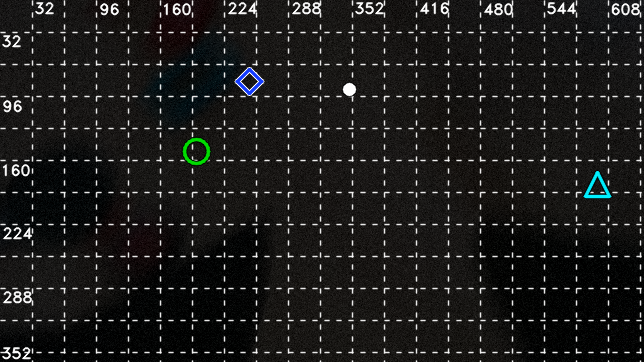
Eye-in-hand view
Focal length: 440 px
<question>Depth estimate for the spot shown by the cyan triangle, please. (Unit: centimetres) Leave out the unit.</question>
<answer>30</answer>
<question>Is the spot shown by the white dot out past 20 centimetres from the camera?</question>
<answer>Yes.</answer>
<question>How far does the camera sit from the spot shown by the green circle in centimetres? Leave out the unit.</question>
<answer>31</answer>
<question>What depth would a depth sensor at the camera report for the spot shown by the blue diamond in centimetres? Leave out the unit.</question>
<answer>33</answer>
